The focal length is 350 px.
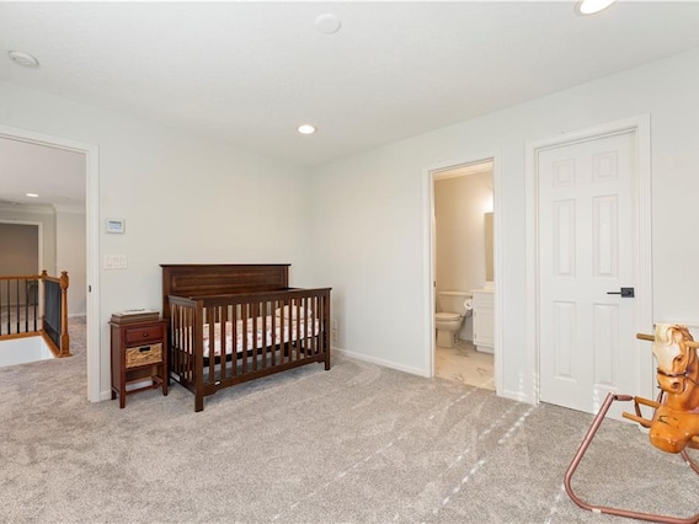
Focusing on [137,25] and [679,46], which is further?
[679,46]

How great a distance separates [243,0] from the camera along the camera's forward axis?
65.2 inches

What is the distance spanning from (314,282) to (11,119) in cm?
314

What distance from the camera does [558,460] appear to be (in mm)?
1980

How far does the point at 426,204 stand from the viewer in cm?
340

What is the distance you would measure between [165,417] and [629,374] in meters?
3.20

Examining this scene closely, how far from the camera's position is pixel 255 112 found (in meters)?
2.89

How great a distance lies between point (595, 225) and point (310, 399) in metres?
2.47

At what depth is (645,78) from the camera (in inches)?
92.2

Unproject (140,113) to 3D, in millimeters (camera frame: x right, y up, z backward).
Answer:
(-1748, 1239, -2875)

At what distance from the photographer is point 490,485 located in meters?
1.75

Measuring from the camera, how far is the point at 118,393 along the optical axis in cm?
261

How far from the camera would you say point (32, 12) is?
169cm

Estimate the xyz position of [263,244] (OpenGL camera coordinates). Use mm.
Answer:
(-988, 204, -4003)

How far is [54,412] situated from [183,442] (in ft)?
3.96

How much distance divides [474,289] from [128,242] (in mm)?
4049

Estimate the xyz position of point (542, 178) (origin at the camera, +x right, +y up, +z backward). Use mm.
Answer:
(1479, 642, -2795)

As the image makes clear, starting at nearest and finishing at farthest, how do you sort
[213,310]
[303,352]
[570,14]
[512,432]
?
[570,14] < [512,432] < [213,310] < [303,352]

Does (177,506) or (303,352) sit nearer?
(177,506)

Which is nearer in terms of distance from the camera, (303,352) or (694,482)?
(694,482)

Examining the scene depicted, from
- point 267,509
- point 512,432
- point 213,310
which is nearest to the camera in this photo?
point 267,509

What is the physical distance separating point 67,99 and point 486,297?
4.47 meters

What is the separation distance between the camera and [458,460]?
6.44ft
